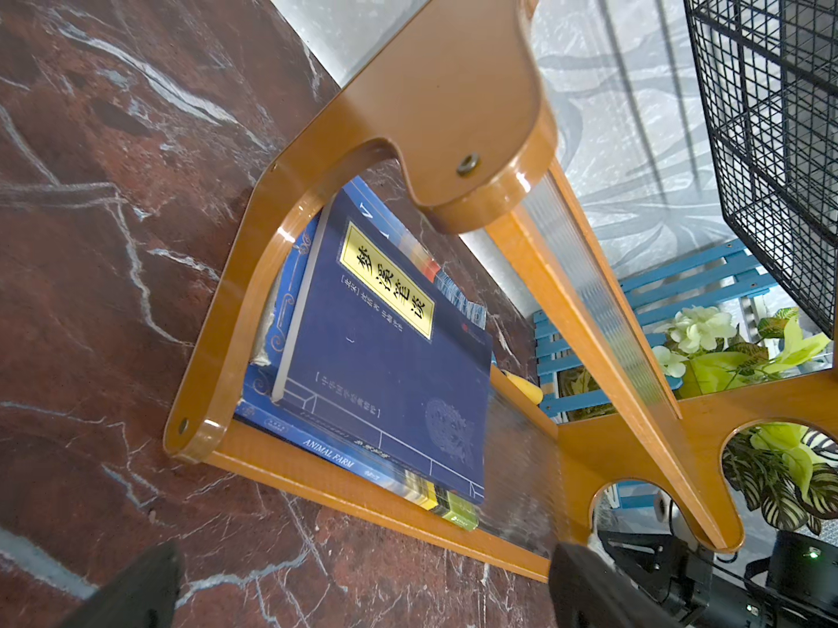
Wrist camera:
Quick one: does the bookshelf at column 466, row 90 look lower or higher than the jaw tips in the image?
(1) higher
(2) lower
1
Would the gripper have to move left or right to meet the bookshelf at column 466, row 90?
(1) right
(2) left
1
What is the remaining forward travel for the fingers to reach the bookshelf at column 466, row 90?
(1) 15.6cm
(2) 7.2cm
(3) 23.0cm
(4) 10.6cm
2
